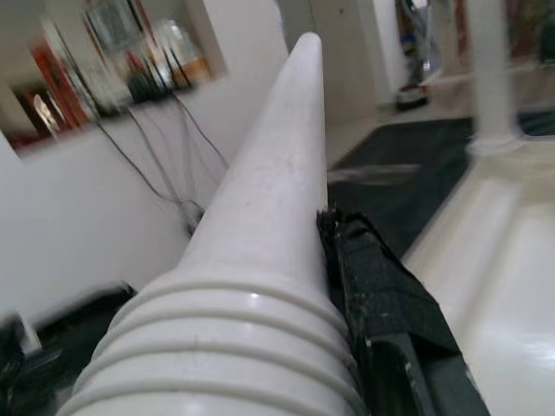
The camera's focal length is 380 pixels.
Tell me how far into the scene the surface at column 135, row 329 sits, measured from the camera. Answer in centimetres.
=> That's 7.6 cm.
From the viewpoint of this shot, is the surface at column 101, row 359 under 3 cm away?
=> No
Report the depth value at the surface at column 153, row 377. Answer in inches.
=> It's 2.7 in away.
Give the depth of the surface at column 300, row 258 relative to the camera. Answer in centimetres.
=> That's 8.0 cm.
